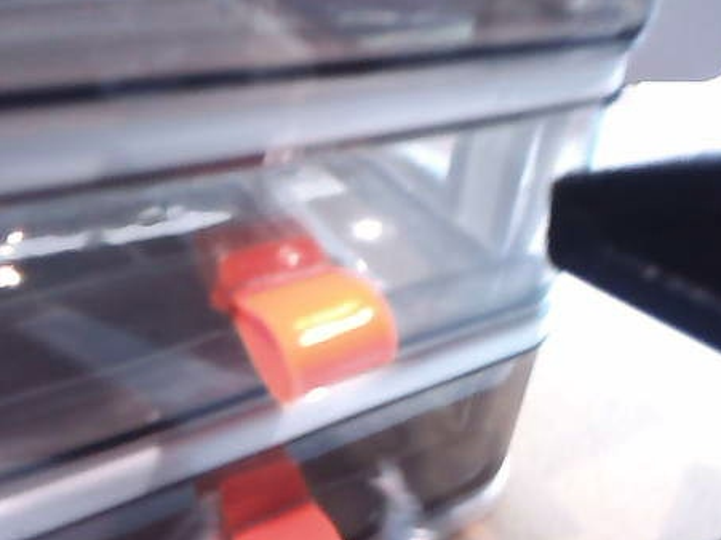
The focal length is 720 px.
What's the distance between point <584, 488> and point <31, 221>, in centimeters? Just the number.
14.2
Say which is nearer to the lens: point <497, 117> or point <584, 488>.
point <497, 117>
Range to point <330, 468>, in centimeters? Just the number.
13.6
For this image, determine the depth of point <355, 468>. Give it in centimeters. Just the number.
14.0
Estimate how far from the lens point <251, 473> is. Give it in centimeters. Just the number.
12.7
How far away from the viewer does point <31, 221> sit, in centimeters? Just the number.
9.2
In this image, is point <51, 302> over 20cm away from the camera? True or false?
False
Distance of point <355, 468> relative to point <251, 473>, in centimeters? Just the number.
2.2
